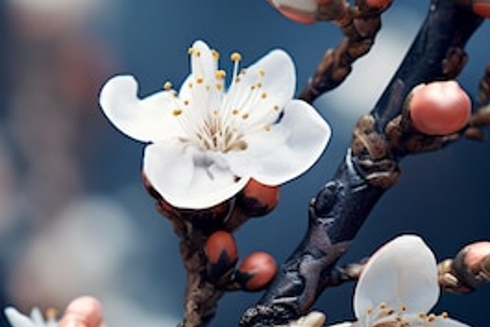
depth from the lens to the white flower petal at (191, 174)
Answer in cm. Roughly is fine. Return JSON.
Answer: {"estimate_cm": 20}
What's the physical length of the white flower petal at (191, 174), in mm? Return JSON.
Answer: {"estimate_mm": 11}
